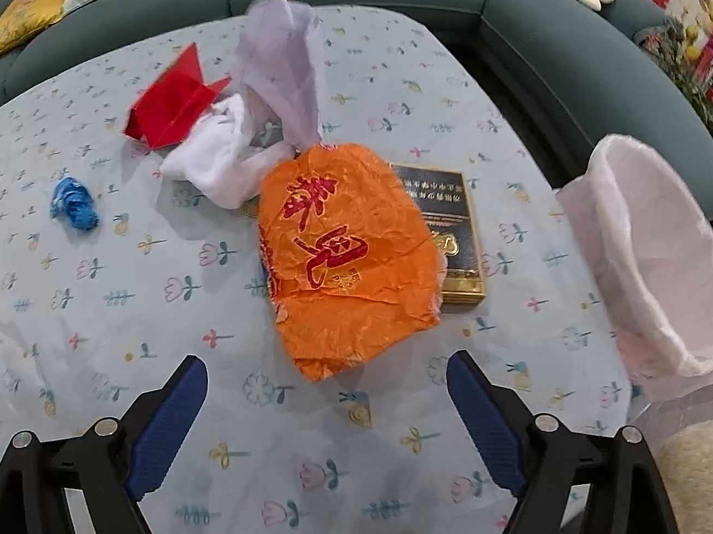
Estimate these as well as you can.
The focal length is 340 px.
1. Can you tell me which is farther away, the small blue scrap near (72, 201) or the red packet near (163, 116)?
The red packet
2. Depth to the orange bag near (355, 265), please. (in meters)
0.168 m
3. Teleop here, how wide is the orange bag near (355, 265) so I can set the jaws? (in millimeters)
88 mm
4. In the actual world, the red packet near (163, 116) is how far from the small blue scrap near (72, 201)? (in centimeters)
10.1 cm
